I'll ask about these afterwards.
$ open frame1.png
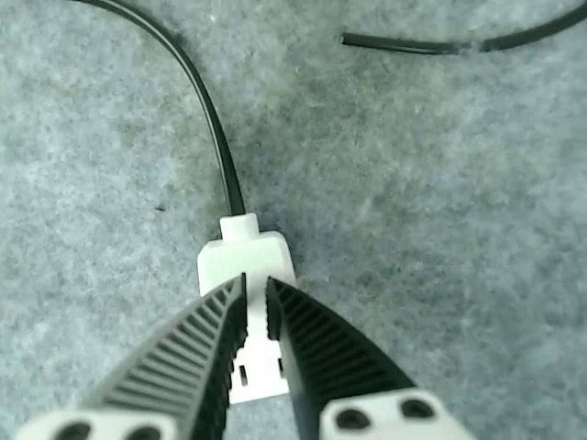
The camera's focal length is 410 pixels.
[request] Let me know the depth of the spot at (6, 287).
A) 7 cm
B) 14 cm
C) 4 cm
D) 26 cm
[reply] B
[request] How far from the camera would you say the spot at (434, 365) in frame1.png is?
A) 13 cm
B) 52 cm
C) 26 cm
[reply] A
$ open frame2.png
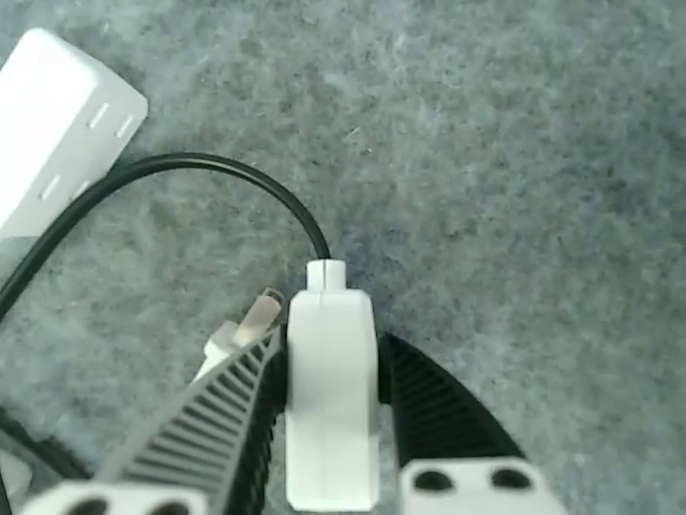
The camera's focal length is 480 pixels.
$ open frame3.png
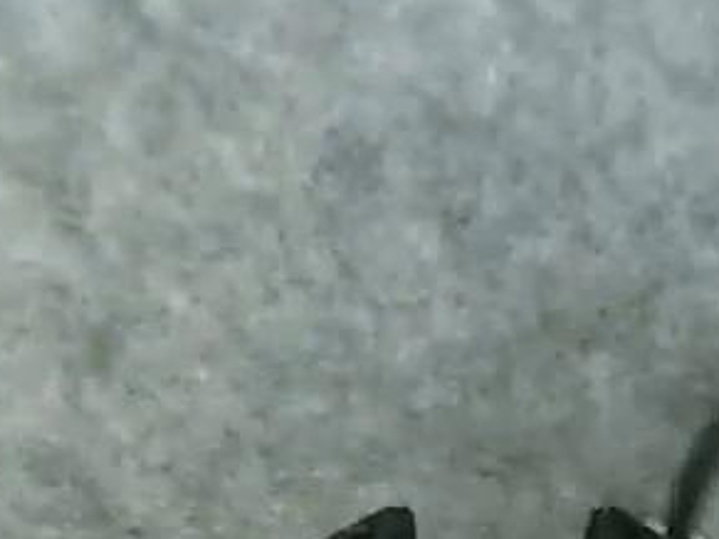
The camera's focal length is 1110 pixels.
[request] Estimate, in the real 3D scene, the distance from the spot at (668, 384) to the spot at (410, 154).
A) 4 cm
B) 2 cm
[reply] A
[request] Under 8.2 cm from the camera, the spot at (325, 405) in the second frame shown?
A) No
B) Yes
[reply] A
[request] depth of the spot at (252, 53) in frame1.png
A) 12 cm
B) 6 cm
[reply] A
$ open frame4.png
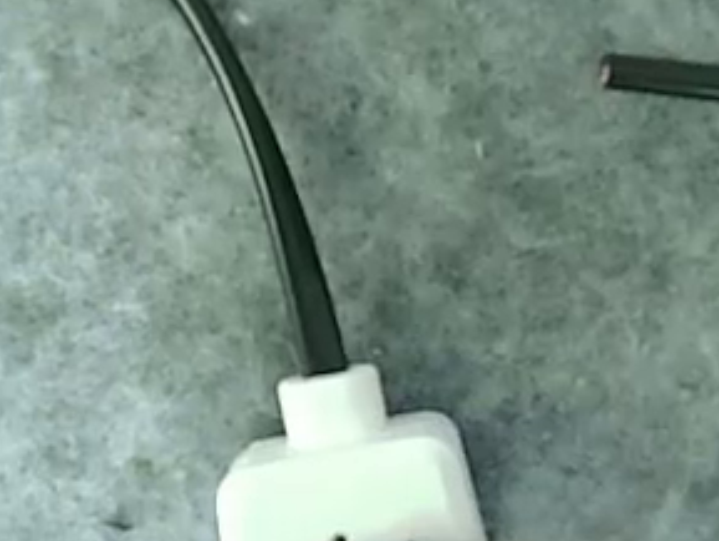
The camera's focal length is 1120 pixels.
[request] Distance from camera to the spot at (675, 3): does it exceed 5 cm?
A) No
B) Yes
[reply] B
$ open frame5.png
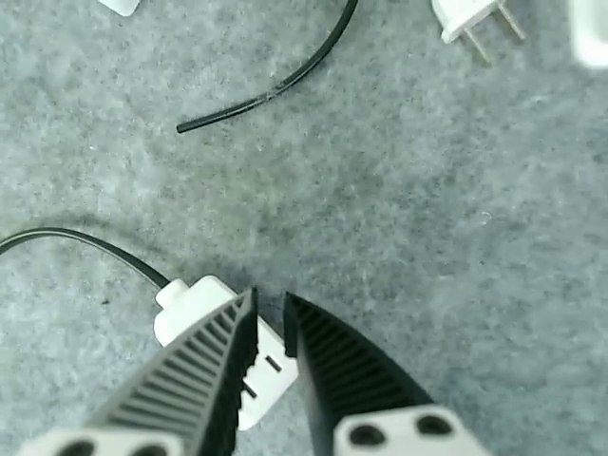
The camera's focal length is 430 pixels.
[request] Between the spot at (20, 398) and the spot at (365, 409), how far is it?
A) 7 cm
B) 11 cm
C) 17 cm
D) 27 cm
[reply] C
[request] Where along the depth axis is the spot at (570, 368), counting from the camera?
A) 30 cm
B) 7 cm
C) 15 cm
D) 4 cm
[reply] C
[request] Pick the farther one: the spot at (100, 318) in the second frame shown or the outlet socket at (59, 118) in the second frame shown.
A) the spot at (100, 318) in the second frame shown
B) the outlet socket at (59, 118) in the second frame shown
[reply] A
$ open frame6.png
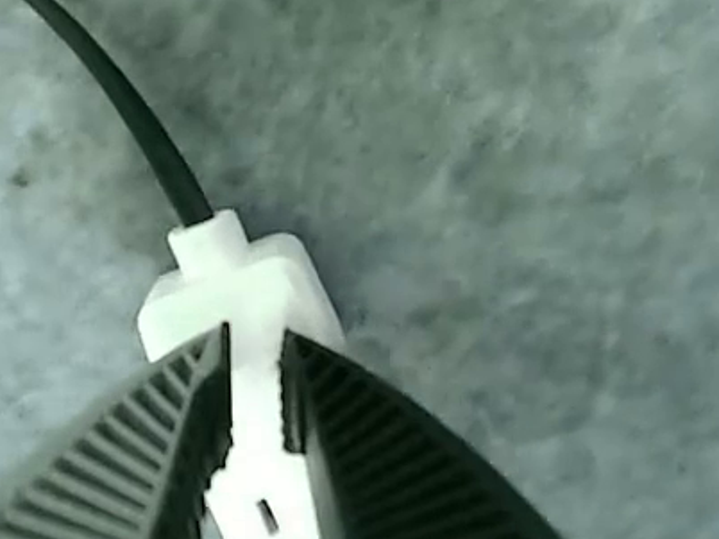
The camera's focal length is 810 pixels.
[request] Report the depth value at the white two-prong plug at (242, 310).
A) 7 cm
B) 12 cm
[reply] B
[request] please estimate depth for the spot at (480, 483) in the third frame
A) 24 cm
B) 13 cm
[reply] B
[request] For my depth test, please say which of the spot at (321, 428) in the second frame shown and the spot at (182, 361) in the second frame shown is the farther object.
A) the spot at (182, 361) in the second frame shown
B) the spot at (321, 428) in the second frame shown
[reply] A
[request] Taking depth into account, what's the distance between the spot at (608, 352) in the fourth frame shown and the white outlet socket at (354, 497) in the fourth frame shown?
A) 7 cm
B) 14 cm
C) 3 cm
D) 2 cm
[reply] C
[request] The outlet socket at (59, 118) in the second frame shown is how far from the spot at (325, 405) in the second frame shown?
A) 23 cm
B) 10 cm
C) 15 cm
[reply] B
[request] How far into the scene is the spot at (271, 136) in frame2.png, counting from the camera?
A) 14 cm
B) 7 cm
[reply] A
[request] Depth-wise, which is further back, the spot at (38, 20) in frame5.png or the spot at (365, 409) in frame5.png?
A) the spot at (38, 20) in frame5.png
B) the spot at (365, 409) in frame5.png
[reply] A
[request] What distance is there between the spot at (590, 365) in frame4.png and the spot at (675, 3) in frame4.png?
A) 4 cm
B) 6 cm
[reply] A
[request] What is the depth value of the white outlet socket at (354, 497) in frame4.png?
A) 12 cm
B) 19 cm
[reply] A
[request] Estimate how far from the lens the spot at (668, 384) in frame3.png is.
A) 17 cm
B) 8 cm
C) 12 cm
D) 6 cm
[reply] C
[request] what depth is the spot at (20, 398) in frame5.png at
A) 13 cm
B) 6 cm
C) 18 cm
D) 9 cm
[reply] C
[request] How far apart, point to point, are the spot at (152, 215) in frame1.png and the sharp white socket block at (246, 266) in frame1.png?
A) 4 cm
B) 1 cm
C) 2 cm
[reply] A
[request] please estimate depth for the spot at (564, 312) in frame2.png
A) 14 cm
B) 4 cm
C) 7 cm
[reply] A
